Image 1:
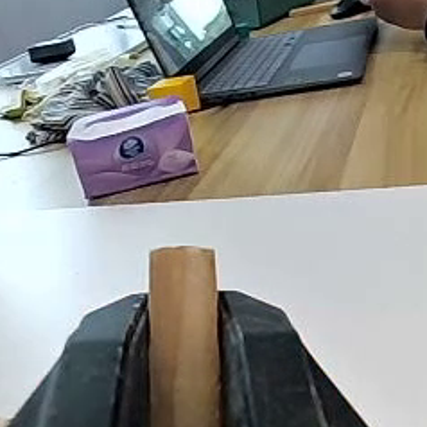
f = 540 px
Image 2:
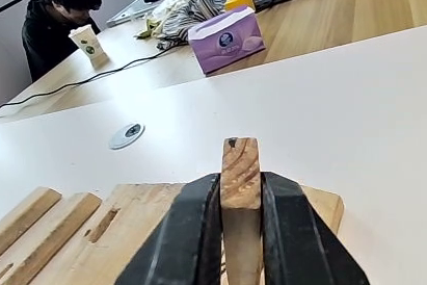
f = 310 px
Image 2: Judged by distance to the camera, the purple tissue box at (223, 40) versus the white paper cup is closer.
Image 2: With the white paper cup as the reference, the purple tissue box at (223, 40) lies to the right in the picture.
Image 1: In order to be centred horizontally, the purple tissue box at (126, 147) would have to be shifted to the right.
